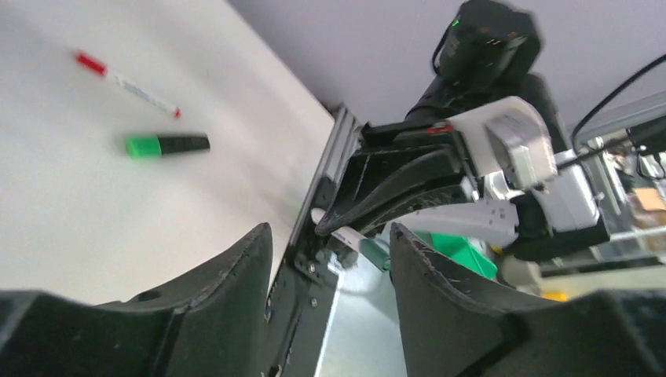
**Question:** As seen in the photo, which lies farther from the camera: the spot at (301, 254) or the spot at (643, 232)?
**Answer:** the spot at (643, 232)

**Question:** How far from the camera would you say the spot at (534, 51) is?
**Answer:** approximately 0.267 metres

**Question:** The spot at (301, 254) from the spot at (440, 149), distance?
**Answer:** approximately 0.347 metres

